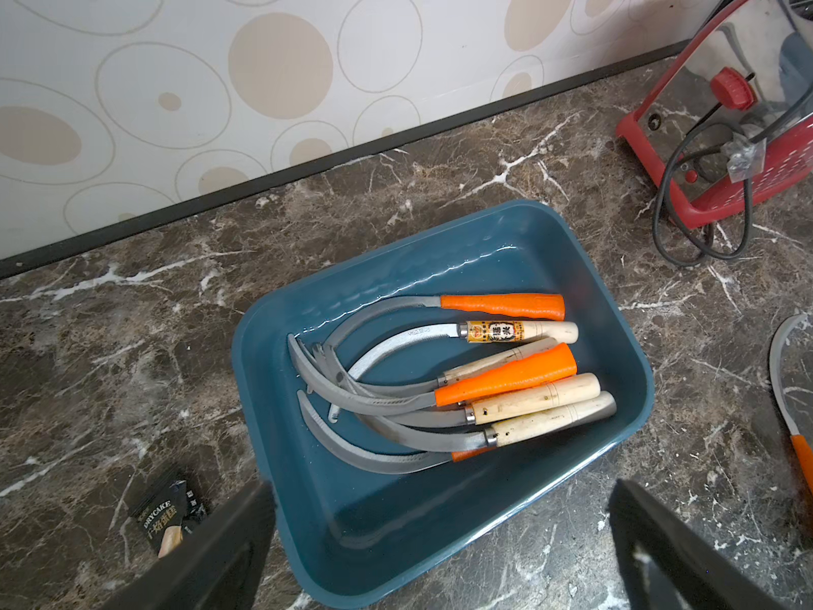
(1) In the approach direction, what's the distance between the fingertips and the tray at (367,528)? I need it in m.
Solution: 0.133 m
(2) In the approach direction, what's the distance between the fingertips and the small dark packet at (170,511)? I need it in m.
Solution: 0.122 m
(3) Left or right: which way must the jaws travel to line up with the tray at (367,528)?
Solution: Left
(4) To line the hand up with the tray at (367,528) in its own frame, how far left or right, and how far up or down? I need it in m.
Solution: 0.070 m left, then 0.229 m down
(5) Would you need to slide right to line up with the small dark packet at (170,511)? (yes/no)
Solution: No
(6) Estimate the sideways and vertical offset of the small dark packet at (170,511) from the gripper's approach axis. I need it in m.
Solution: 0.232 m left, then 0.191 m down
